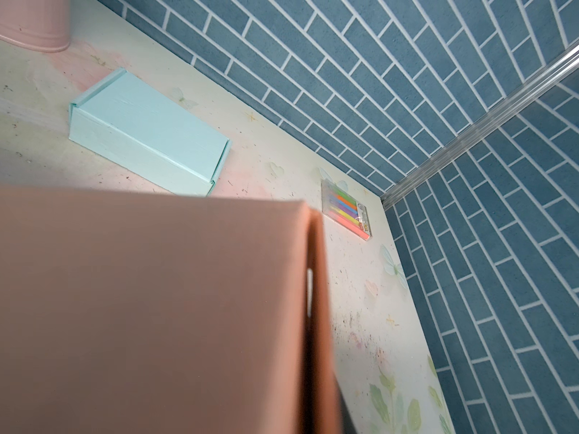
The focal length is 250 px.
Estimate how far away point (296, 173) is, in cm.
54.2
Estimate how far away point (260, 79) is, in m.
0.553
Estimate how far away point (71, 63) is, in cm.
32.0
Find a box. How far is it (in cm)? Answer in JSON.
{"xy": [127, 122], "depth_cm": 27.7}
